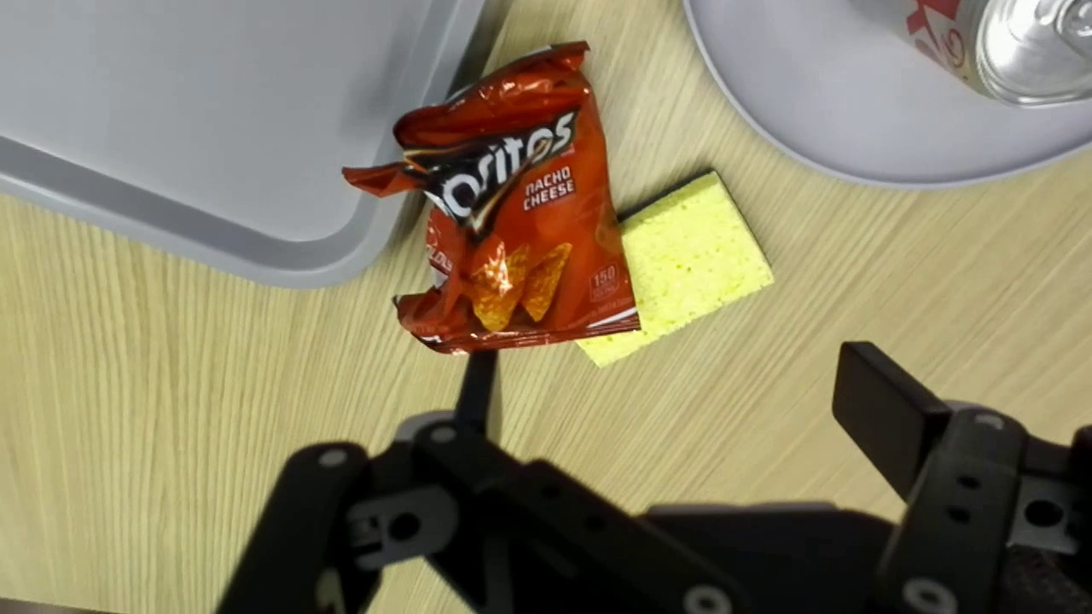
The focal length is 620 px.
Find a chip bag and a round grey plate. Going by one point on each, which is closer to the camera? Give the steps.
Chip bag: pixel (506, 147), depth ≈ 23.3 cm
Round grey plate: pixel (850, 101), depth ≈ 28.1 cm
Compare the depths: 23.3 < 28.1
Closer: chip bag
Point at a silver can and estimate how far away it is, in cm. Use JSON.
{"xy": [1010, 45], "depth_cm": 17.1}
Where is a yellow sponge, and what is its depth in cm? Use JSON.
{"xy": [695, 258], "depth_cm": 31.6}
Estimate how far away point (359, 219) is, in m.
0.314
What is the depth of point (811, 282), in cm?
34.8
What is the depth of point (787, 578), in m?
0.080
